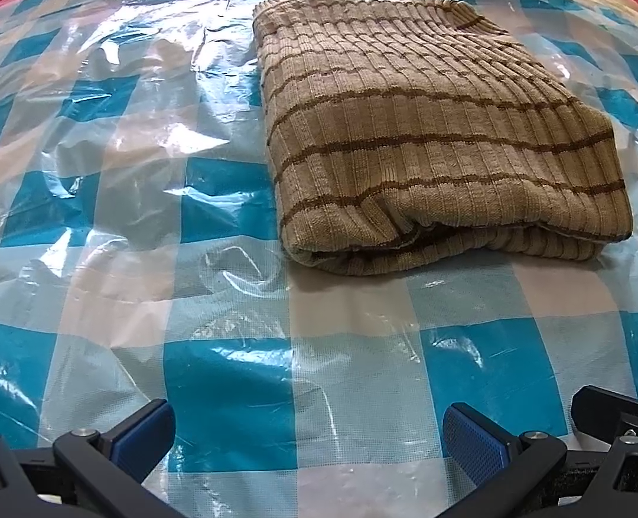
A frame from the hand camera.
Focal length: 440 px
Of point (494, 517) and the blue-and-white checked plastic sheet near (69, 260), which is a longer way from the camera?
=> blue-and-white checked plastic sheet near (69, 260)
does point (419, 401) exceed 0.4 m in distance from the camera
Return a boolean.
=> false
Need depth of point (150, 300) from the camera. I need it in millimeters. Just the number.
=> 194
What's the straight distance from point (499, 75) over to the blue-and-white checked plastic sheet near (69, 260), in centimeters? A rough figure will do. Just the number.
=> 26
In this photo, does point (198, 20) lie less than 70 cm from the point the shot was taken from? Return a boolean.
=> true
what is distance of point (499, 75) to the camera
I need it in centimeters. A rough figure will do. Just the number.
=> 23
